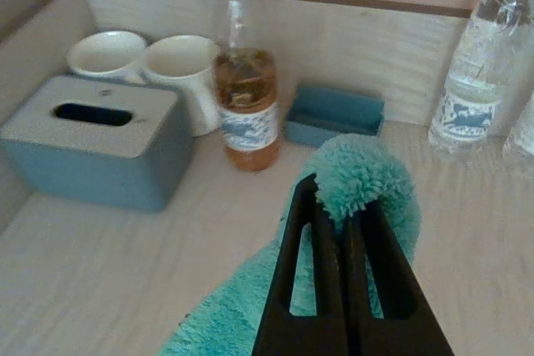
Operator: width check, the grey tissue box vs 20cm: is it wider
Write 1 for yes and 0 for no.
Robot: 0
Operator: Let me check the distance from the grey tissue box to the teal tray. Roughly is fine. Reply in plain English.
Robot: Straight-line distance, the grey tissue box to the teal tray: 27cm.
